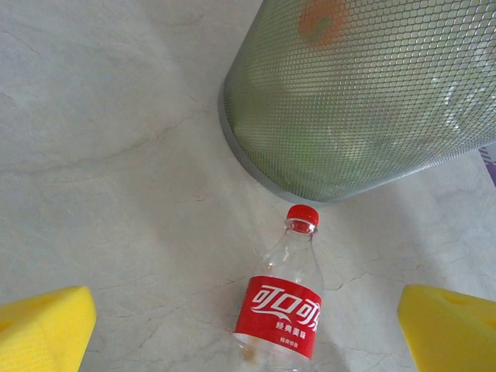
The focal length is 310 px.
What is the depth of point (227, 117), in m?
0.320
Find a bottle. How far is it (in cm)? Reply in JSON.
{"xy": [277, 319], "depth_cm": 21.4}
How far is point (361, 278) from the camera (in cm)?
34.0
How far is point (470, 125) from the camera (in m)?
0.182
